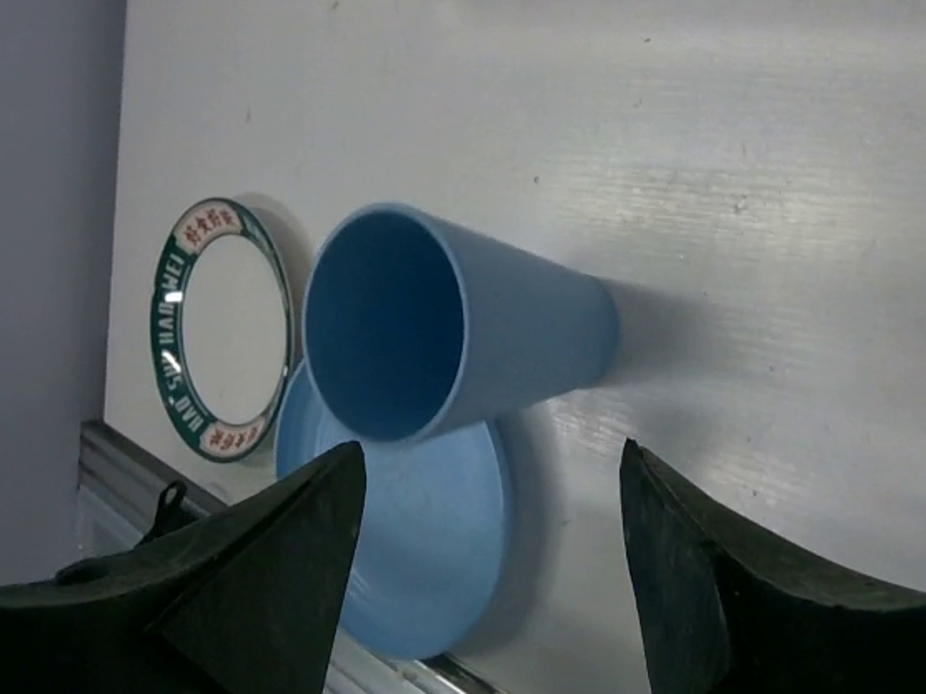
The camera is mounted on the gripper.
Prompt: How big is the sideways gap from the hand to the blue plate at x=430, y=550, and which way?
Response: 4.5 cm to the left.

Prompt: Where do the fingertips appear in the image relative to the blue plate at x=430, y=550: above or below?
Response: Above.

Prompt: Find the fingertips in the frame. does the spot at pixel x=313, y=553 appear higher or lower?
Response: Lower.

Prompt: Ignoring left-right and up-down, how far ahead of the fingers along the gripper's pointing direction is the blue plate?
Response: About 9.1 cm.

